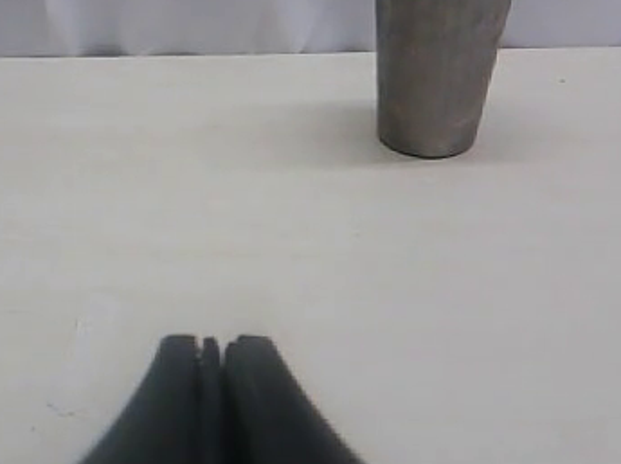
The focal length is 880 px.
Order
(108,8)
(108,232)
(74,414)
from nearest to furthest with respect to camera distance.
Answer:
(74,414)
(108,232)
(108,8)

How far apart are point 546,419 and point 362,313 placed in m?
0.10

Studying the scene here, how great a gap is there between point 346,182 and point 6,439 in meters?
0.26

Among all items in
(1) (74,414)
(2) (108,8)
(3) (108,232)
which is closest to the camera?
(1) (74,414)

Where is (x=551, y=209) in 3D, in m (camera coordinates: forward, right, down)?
(0.516, 0.135, -0.013)

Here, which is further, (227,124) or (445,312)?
(227,124)

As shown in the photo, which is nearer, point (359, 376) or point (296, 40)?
point (359, 376)

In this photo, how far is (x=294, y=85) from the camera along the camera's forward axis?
2.130ft

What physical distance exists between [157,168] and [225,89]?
0.401ft

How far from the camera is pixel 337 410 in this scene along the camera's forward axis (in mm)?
378

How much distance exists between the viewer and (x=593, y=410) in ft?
1.26

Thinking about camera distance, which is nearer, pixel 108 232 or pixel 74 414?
pixel 74 414

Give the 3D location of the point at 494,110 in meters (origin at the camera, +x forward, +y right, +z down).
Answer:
(0.619, 0.125, -0.083)

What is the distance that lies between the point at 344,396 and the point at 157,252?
0.14 meters

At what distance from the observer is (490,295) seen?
0.45m

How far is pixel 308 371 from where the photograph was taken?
398 mm

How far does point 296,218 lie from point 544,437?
7.36 inches

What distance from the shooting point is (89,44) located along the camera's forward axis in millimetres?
672

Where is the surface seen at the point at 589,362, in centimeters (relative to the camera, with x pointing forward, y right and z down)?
(41.0, 12.3, 5.8)

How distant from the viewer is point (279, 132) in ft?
1.93

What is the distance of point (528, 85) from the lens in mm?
653

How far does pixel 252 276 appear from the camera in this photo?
0.45 m

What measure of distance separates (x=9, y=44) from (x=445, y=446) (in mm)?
473
